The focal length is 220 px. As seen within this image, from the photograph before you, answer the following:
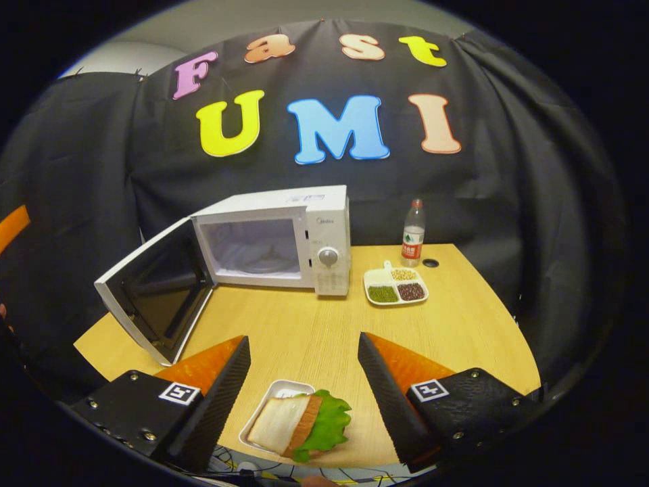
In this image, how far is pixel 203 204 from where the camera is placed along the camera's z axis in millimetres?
817

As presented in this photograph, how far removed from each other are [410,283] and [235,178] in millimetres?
749

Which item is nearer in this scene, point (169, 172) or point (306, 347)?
point (306, 347)

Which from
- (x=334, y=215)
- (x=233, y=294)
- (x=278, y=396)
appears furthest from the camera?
(x=233, y=294)

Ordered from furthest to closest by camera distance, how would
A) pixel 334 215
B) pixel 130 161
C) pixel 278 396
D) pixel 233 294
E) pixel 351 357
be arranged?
pixel 130 161 → pixel 233 294 → pixel 334 215 → pixel 351 357 → pixel 278 396

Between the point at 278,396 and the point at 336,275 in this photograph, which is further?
the point at 336,275

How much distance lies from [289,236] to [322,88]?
650 mm

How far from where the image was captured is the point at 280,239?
1.975ft

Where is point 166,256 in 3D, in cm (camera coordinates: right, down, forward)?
(-32.6, 3.0, 36.2)

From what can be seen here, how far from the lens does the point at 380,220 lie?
785 millimetres

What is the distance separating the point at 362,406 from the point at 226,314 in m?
0.39

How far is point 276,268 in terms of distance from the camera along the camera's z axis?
1.966 ft

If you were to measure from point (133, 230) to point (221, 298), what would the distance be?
32.62 inches

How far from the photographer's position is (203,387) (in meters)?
0.07

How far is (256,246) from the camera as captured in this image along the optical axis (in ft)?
2.01

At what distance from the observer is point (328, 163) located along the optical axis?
732mm

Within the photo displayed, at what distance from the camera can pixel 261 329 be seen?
1.397ft

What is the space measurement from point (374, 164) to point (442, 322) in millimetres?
612

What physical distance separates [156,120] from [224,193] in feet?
2.15

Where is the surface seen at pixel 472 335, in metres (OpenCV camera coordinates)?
(0.323, 0.214, 0.343)

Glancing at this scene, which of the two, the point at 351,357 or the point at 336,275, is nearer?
the point at 351,357

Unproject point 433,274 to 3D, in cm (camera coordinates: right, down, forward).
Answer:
(32.9, 10.4, 58.5)

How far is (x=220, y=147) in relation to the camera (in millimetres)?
725
